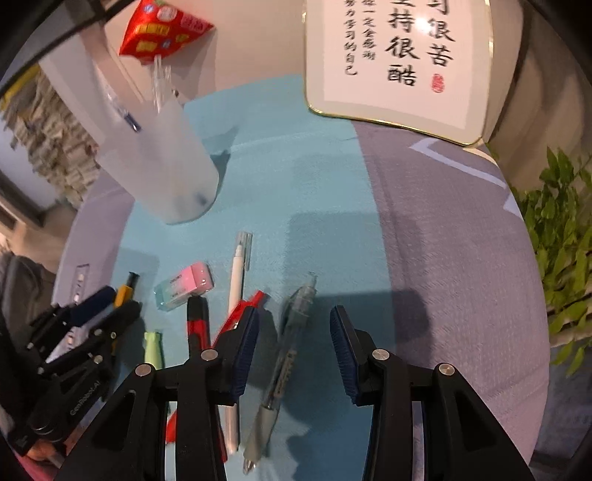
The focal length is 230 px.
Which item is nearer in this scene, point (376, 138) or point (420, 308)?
point (420, 308)

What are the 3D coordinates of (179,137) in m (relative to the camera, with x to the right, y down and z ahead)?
(-0.080, -0.081, 0.130)

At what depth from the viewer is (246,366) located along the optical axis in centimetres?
8.0

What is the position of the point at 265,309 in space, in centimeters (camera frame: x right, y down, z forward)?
(-1.8, 3.6, 14.1)

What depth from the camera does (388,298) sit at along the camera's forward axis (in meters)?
0.13

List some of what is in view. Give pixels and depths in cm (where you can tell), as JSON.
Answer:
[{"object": "grey-green pen", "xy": [285, 355], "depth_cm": 12.4}, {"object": "potted plant", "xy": [566, 259]}]

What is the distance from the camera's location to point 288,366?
122 millimetres

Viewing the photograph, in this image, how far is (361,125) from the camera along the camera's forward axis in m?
0.20

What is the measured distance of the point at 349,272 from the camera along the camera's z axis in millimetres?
141

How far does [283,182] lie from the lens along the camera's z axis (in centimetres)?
18.1

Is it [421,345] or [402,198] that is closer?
[421,345]

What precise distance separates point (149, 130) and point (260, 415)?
7.31 inches

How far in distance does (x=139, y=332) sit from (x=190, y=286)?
0.07 m

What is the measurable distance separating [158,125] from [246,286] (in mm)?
123

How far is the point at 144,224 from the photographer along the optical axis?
0.20 metres

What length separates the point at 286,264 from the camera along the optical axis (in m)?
0.15

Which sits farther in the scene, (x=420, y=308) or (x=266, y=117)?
(x=266, y=117)

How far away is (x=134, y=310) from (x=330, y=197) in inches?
7.15
